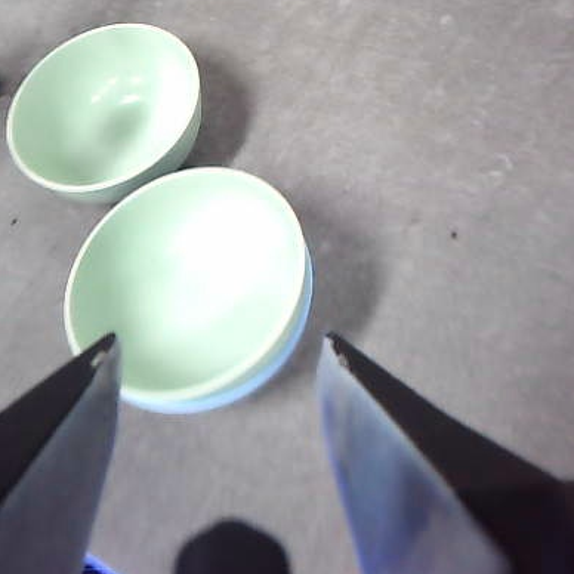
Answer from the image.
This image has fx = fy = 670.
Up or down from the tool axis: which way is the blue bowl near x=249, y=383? Down.
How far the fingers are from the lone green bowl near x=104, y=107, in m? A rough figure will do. 0.39 meters.
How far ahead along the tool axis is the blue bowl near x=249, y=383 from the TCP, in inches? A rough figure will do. 6 inches.
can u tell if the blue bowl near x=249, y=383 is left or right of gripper Right.
